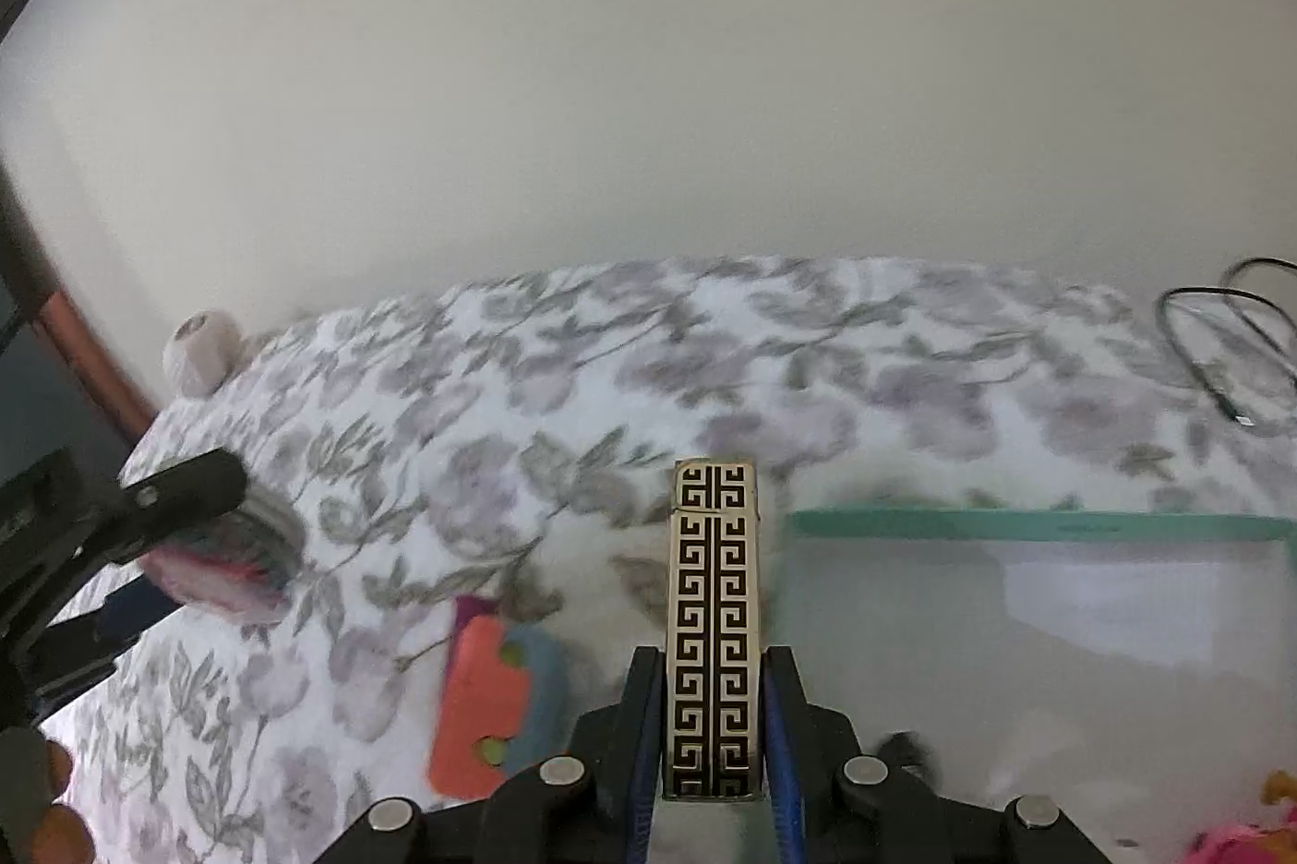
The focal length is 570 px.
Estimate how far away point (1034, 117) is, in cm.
25.1
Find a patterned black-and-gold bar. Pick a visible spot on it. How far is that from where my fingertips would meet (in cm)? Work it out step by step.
Where the fingertips would meet: at (709, 669), depth ≈ 12.9 cm
Patterned black-and-gold bar: at (713, 653), depth ≈ 11.7 cm
Forward = object depth − fingertip depth = 11.7 − 12.9 = -1.2 cm
Right of the fingertips ≈ 0.1 cm
Down from the fingertips ≈ -0.7 cm
Straight-line distance = √(forward² + right² + down²) = √((-1.2)² + 0.1² + (-0.7)²) = 1.4 cm
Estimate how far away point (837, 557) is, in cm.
21.2
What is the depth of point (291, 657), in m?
0.239
